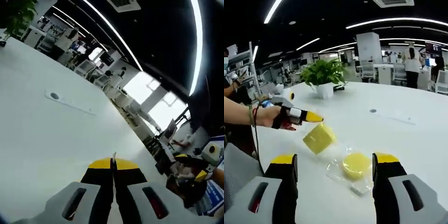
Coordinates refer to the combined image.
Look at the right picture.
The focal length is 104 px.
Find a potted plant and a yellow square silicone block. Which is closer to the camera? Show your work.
Potted plant: at (323, 74), depth ≈ 74.7 cm
Yellow square silicone block: at (319, 137), depth ≈ 29.9 cm
Compare the depths: 29.9 < 74.7
Answer: yellow square silicone block
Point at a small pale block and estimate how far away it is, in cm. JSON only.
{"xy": [361, 187], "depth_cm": 21.5}
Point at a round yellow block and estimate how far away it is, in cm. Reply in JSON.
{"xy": [356, 163], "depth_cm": 25.3}
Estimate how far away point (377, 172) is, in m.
0.068
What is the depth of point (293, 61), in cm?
534.7
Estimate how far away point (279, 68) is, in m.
5.144
